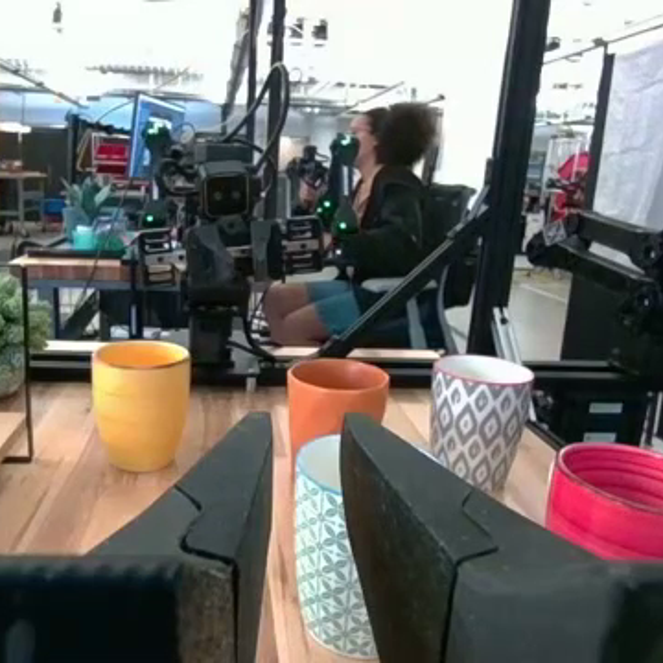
Prompt: whats the distance to the mug located at x=483, y=385 from the gripper fingers
Response: 42.4 cm

